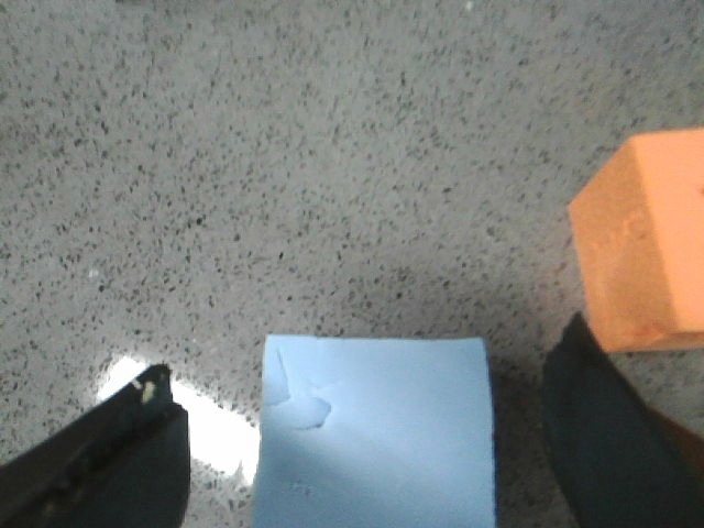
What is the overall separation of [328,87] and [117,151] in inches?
3.78

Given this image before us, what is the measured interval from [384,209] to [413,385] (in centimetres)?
9.4

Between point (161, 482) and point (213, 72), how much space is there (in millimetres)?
190

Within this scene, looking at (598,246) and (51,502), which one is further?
(598,246)

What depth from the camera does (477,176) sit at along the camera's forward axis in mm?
223

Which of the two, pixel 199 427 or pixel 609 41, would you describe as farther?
pixel 609 41

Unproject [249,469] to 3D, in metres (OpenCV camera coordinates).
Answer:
(-0.036, 0.078, 0.195)

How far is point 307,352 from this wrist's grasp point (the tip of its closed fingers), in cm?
3.5

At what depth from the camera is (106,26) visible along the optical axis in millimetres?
257

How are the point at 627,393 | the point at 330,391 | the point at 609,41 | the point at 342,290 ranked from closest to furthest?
1. the point at 627,393
2. the point at 330,391
3. the point at 342,290
4. the point at 609,41

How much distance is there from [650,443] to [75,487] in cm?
8.1

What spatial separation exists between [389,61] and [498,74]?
1.88 inches

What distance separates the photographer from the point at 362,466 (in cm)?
13.8

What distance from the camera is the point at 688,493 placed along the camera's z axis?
6.7 centimetres

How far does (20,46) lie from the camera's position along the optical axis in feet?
0.841

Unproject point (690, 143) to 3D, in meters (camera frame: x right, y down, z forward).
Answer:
(0.098, -0.031, 0.157)

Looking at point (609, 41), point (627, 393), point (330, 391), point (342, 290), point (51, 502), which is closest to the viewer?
point (51, 502)

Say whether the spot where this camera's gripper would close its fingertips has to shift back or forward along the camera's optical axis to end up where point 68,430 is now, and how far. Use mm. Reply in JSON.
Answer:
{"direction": "back", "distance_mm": 29}

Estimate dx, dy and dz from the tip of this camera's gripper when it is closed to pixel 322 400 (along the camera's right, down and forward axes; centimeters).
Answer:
(-1.0, 0.8, 2.7)

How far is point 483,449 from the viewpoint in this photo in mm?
138

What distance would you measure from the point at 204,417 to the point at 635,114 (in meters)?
0.210

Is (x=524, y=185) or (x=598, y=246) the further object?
(x=524, y=185)

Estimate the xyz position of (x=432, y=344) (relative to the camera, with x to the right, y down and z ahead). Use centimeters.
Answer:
(2.3, 2.5, 14.7)

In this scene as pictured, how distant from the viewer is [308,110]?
23.7 cm

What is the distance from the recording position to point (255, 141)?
0.767ft

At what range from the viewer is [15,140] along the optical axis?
24.1cm

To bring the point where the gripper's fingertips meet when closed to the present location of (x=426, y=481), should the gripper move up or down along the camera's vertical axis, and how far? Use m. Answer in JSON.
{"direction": "down", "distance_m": 0.026}
